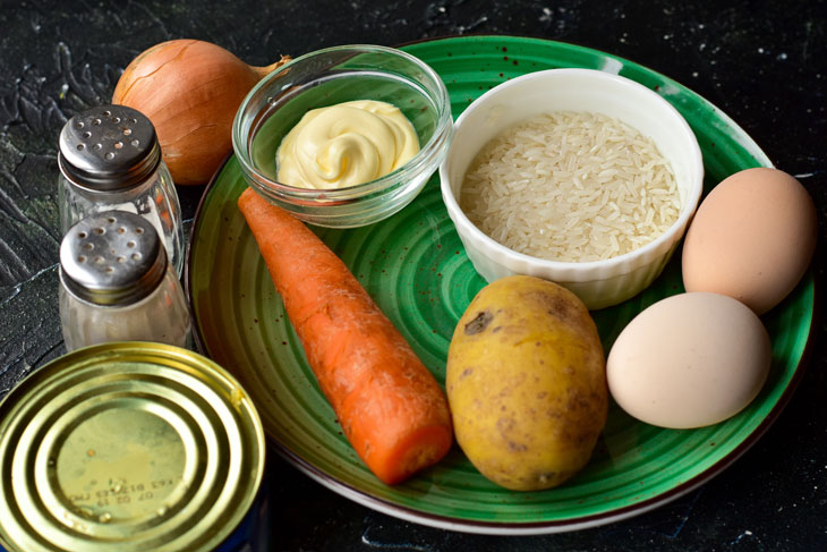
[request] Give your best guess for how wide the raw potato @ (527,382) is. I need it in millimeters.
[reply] 57 mm
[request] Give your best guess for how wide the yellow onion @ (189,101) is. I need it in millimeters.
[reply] 64 mm
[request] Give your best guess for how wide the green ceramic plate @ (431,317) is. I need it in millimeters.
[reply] 253 mm
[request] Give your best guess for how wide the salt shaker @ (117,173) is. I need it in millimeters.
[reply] 50 mm
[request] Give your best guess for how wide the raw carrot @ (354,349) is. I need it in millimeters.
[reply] 36 mm
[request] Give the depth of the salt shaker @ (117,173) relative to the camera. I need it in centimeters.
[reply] 54.0 cm
